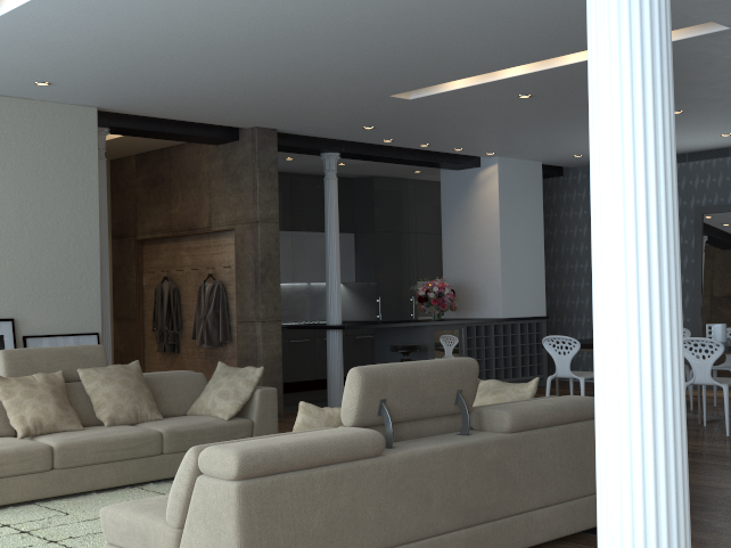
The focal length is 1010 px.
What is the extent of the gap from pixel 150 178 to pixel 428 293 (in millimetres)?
3587

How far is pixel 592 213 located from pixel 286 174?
12069 mm

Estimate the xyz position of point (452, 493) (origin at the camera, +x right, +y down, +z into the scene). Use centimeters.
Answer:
(38, 95, 438)

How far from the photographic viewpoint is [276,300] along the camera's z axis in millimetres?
10315

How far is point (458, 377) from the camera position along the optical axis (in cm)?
468

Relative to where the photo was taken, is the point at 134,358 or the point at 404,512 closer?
the point at 404,512

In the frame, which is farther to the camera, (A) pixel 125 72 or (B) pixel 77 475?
(A) pixel 125 72

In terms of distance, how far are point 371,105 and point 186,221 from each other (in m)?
2.94

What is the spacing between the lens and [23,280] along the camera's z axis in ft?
27.7

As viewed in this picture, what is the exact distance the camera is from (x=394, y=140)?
11.4 meters

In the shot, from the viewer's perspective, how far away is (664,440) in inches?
76.7

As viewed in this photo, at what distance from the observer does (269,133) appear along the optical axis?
407 inches

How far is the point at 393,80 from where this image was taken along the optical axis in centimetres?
821

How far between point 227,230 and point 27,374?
4.05 m

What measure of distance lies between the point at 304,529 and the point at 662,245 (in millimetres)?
2241

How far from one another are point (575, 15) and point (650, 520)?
503 cm

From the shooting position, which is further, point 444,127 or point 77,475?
point 444,127

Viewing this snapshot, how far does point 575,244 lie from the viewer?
1421cm

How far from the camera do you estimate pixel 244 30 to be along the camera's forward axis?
259 inches

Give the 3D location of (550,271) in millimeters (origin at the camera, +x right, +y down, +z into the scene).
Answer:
(2653, -33, 14526)

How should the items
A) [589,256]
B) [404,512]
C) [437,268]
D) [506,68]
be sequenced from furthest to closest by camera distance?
1. [437,268]
2. [589,256]
3. [506,68]
4. [404,512]

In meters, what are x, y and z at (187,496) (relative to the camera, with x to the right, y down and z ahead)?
(-0.68, 0.84, 3.83)

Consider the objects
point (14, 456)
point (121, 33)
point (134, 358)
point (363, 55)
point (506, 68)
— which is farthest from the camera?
point (134, 358)
